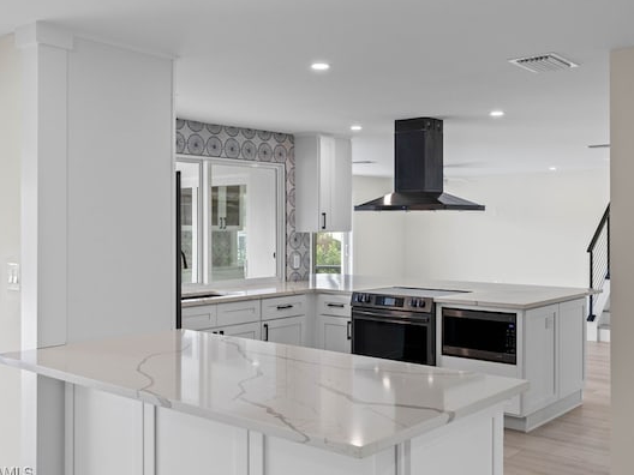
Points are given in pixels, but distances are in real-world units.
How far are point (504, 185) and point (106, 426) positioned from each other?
938cm

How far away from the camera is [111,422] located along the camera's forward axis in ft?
8.07

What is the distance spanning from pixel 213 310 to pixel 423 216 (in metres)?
7.17

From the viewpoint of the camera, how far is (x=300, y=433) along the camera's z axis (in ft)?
5.14

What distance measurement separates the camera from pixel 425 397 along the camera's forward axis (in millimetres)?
1855

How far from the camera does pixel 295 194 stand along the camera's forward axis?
22.0 feet

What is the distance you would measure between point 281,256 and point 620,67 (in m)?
3.91

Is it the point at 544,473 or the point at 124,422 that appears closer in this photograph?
the point at 124,422

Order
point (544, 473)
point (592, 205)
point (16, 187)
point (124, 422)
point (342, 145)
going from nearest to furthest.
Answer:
point (124, 422)
point (16, 187)
point (544, 473)
point (342, 145)
point (592, 205)

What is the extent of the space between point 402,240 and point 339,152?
5386 mm

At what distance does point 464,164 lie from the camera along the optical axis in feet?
29.9

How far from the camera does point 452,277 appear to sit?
37.7 feet

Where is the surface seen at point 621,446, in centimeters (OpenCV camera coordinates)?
(152, 105, 338)

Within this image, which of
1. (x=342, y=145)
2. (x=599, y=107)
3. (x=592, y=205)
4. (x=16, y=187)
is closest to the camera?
(x=16, y=187)

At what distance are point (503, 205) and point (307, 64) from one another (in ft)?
25.7

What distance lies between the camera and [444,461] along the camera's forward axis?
5.91 feet

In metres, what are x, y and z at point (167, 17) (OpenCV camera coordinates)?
(-0.64, -0.94, 2.91)

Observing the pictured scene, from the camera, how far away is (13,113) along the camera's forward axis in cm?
319

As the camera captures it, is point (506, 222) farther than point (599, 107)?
Yes

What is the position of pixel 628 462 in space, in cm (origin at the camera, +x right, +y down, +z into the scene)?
(155, 112, 336)

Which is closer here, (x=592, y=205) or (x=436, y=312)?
(x=436, y=312)

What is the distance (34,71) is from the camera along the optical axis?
3025mm

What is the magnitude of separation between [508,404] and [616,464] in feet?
4.40
